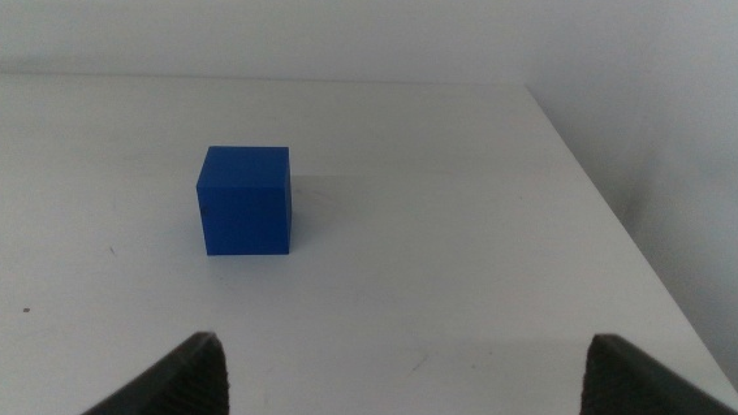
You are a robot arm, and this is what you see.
Q: In this picture, how far from the camera is the surface at (427, 137), in inches? No need to be exact.
A: 21
Q: Is the distance from the camera to the blue cube at (244, 199) greater than the distance to the surface at (594, 100)? Yes or no?
A: No.
Q: How far off is the surface at (385, 91) from whoever took this picture, in inches? No need to be exact.
A: 25
Q: Which object, the surface at (618, 375) or the surface at (208, 216), has more distance to the camera?
A: surface at (208, 216)
Q: I need to know which of the surface at (703, 104) and the surface at (594, 367) is farther from the camera.
A: surface at (703, 104)
Q: Report the point-to-point distance between the blue cube at (244, 199) and the surface at (594, 367). (in inches) No need to be exact.
A: 11
Q: Judging from the image, how far is the surface at (594, 100) from the surface at (427, 137), in inches? No need to be exact.
A: 10
